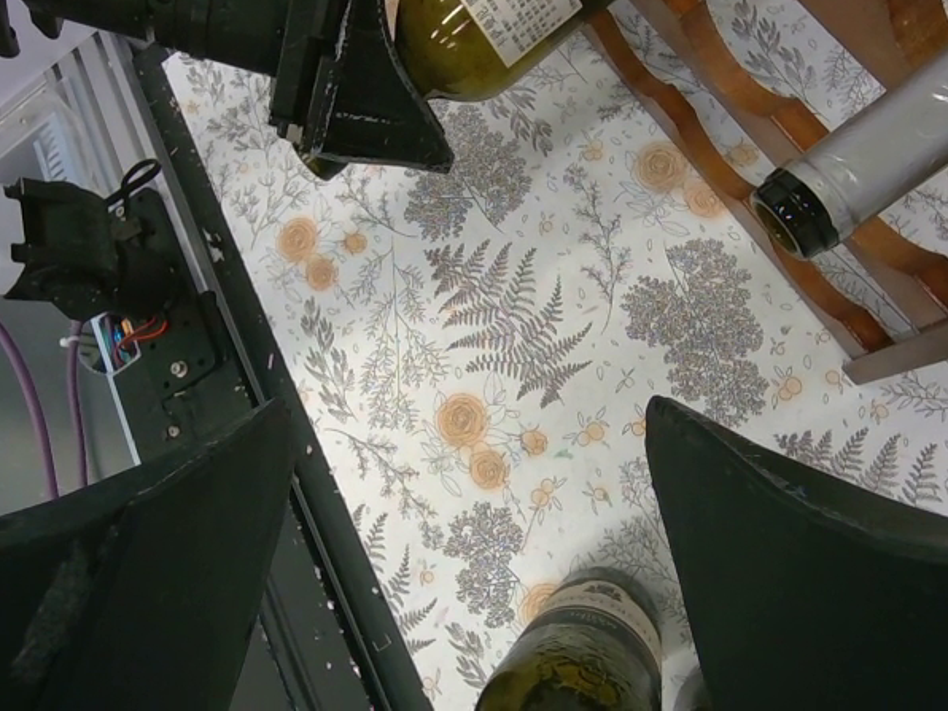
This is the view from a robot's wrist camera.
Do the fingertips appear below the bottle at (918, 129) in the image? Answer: yes
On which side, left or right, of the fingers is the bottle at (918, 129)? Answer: right
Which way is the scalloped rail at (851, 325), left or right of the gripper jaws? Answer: right
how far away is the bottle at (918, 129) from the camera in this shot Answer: 17.0 centimeters
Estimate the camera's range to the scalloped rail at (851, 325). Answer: 36.6 centimeters
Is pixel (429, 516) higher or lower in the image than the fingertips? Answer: lower
